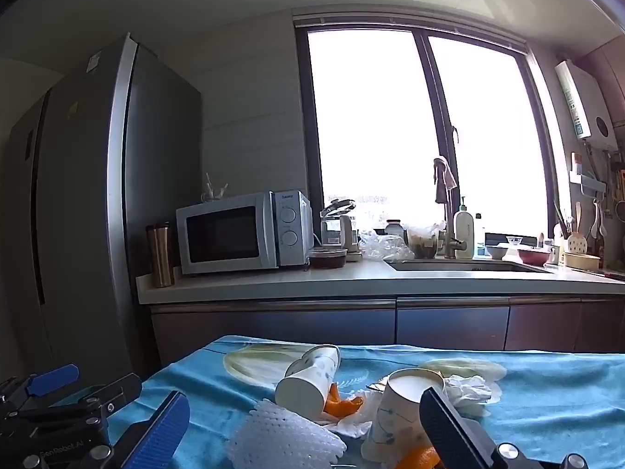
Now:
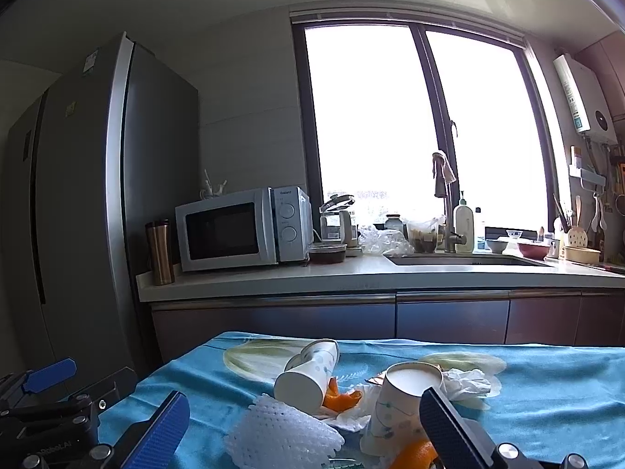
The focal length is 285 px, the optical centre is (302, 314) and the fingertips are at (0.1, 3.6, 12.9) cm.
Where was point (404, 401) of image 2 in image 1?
[406, 408]
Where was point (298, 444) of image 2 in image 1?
[300, 450]
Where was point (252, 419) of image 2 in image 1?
[253, 425]
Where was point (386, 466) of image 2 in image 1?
out of view
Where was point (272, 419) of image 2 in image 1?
[274, 425]
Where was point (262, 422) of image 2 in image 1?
[264, 427]
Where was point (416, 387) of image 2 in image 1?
[418, 393]
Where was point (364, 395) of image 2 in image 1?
[366, 401]
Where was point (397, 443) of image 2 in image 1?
[398, 449]
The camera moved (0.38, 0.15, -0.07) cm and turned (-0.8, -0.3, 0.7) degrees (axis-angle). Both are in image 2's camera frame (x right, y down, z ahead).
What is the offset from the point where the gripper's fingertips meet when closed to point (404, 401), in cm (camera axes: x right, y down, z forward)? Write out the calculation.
In image 1: (406, 408)
Lens distortion: too large to triangulate
Depth ≈ 21.0 cm
Right of the camera ≈ 8.1 cm
Down from the camera ≈ 7.0 cm
Offset = (right, down, depth) - fingertips = (8.1, 7.0, 21.0) - (0.1, 3.6, 12.9) = (8.0, 3.4, 8.1) cm
Between the fingers? no
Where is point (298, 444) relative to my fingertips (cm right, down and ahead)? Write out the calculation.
In image 1: (300, 450)
Lens distortion: small
With the camera's turn undone = (300, 450) rotated by (0.8, 0.3, -0.7) degrees = (303, 445)
Shift in x = 303 - 298 = 5 px, too small to triangulate
Depth ≈ 20.4 cm
Right of the camera ≈ -0.3 cm
Down from the camera ≈ 10.0 cm
Offset = (right, down, depth) - fingertips = (-0.3, 10.0, 20.4) - (0.1, 3.6, 12.9) = (-0.4, 6.4, 7.5) cm
Between the fingers? no
